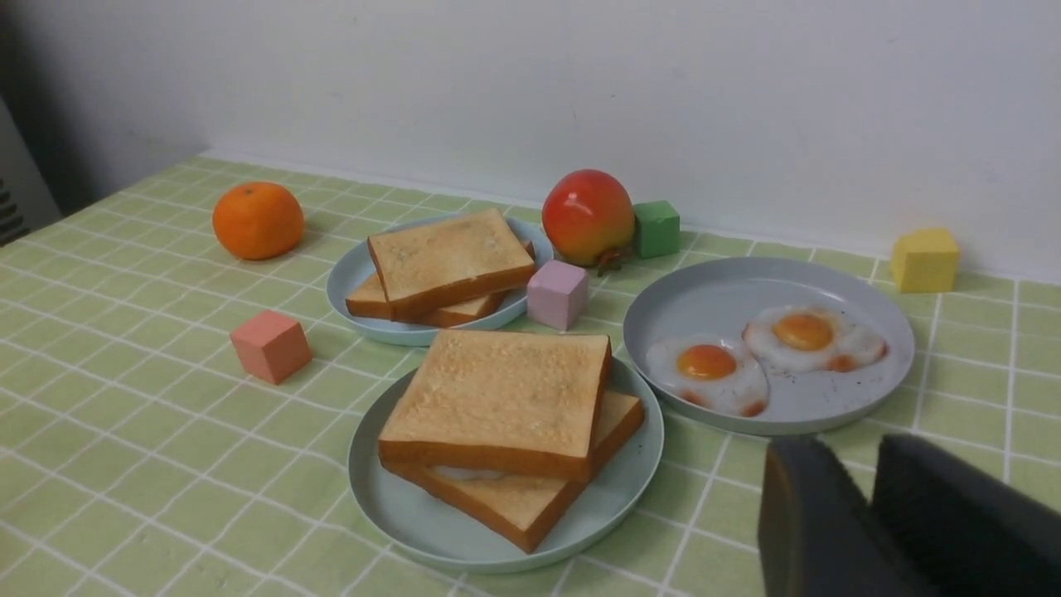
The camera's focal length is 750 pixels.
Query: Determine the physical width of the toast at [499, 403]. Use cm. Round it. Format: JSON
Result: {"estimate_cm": 12}
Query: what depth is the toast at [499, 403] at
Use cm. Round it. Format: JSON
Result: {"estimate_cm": 44}
